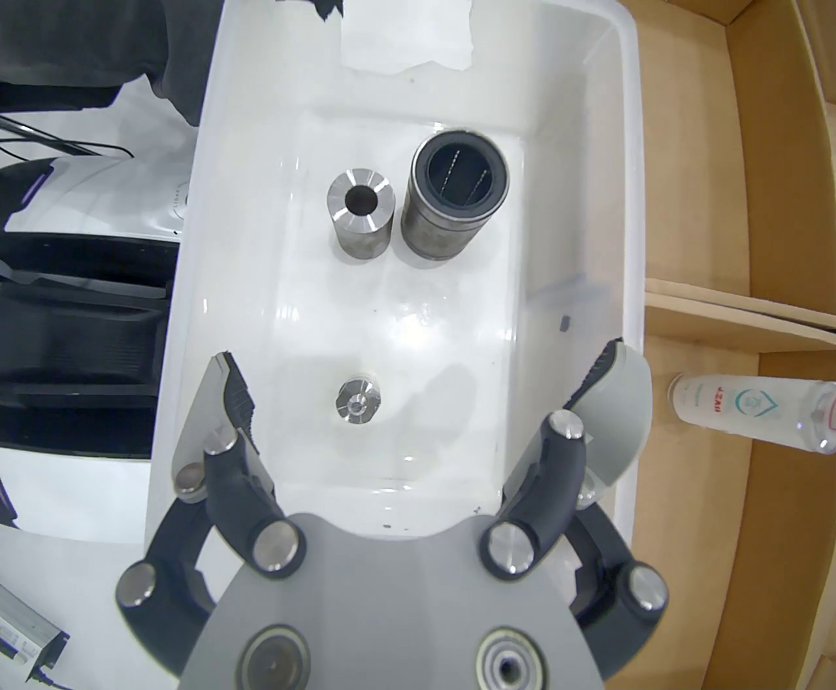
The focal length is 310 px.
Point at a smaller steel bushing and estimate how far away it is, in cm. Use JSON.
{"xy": [362, 212], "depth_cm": 18.1}
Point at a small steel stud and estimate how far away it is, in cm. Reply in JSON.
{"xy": [356, 399], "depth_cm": 16.6}
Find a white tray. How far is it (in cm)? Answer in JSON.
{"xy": [627, 196], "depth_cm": 13.7}
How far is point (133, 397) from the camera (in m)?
0.488
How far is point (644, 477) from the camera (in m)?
0.226
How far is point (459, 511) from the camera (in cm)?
21.9
